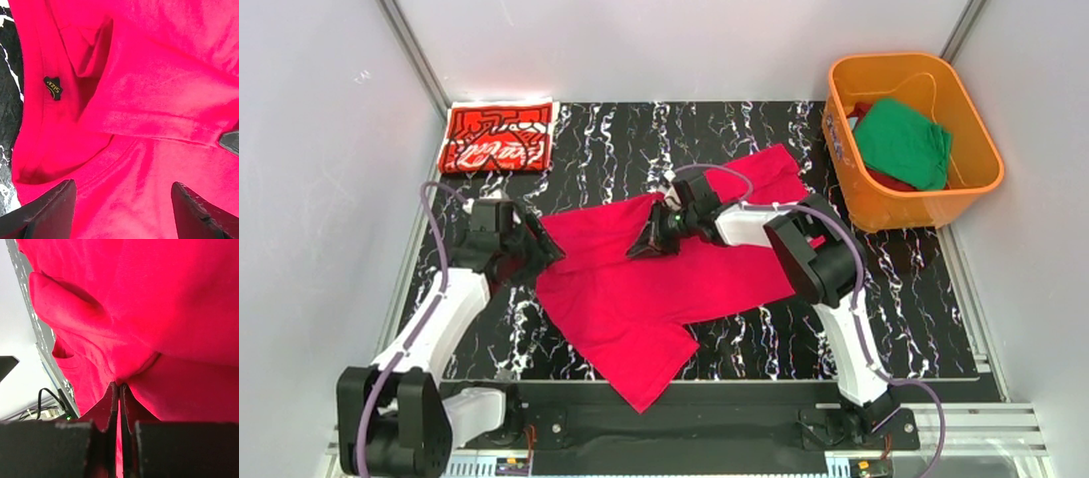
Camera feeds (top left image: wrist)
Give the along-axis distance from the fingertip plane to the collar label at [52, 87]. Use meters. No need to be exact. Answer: 0.07
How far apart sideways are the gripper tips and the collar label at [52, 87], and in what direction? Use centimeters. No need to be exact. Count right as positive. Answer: -5
